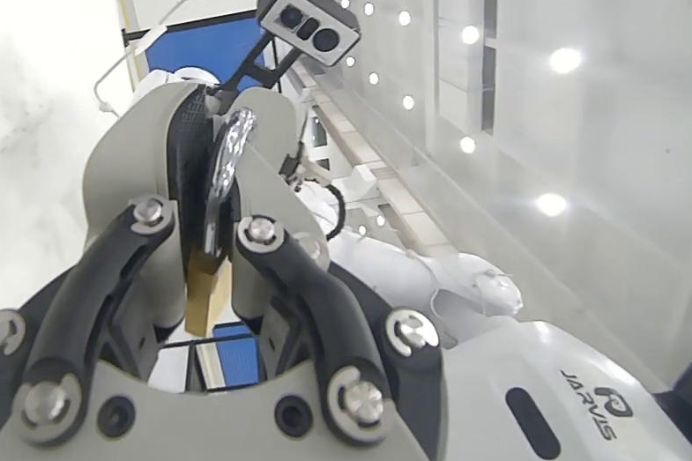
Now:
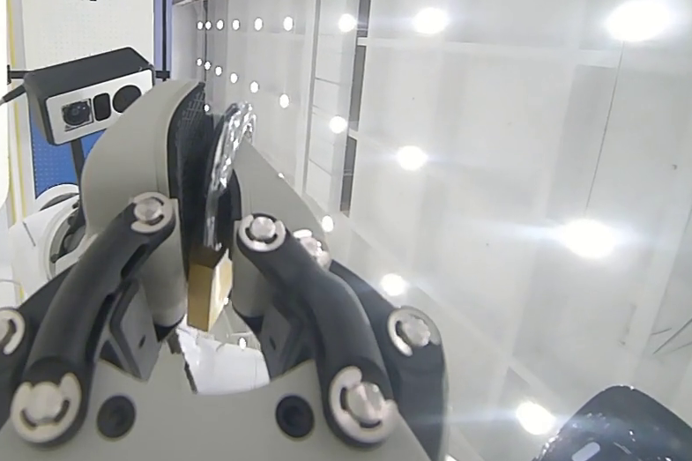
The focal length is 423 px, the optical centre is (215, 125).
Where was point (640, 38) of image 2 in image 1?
out of view
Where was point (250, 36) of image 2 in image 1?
out of view
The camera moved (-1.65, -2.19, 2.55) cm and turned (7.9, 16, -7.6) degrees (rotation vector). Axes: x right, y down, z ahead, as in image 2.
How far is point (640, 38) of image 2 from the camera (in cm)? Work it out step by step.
Same point in image 1: out of view, so can't triangulate
Depth ≈ 307.3 cm
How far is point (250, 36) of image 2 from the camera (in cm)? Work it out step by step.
Same point in image 1: out of view, so can't triangulate
Depth ≈ 696.3 cm
